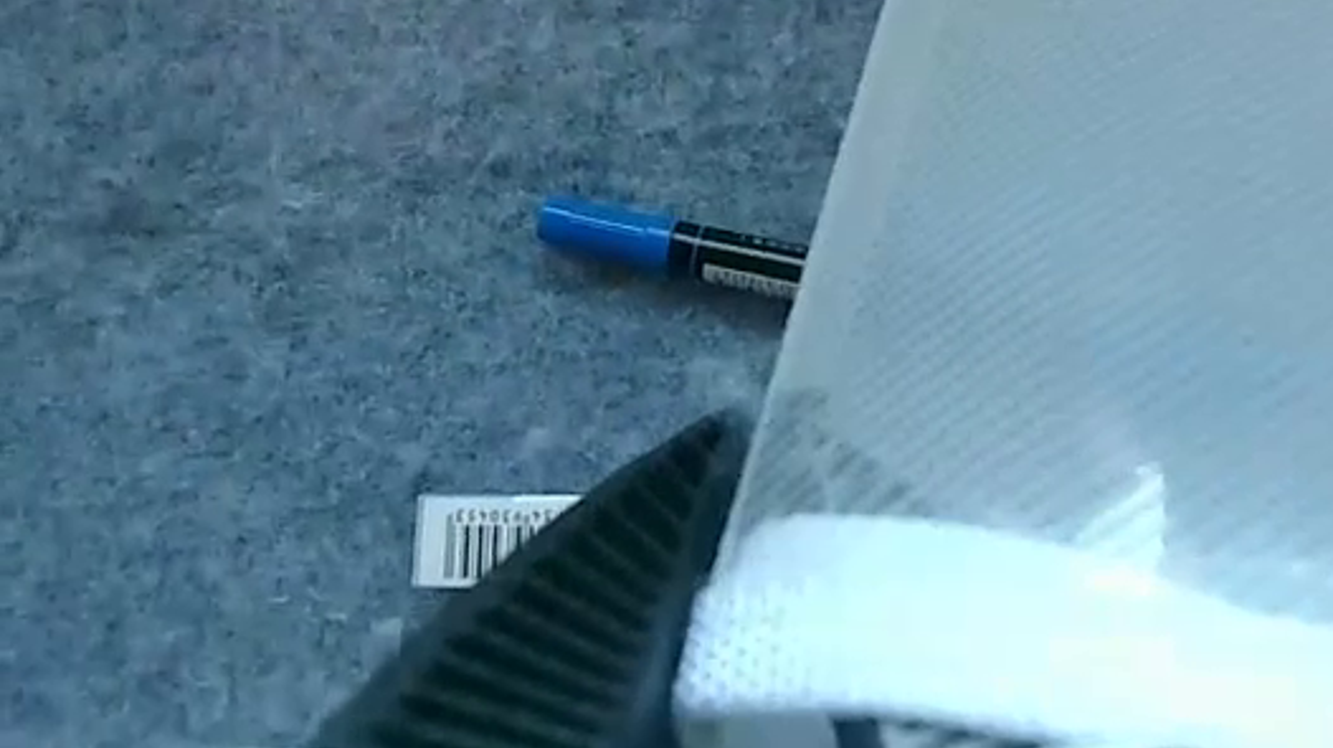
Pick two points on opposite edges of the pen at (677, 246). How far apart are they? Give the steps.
Real span ≈ 4.9 cm
Edges: (539, 216), (799, 274)
Apparent span = √((799 − 539)² + (274 − 216)²) = 266 px
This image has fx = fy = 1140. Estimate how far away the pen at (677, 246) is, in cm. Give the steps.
Depth = focal length × real span / apparent span = 1140 × 4.9 / 266 = 21.0 cm
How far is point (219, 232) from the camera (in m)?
0.221
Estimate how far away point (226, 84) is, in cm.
22.7
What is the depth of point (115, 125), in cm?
22.7
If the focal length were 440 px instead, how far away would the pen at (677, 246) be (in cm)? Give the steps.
Depth = focal length × real span / apparent span = 440 × 4.9 / 266 = 8.1 cm
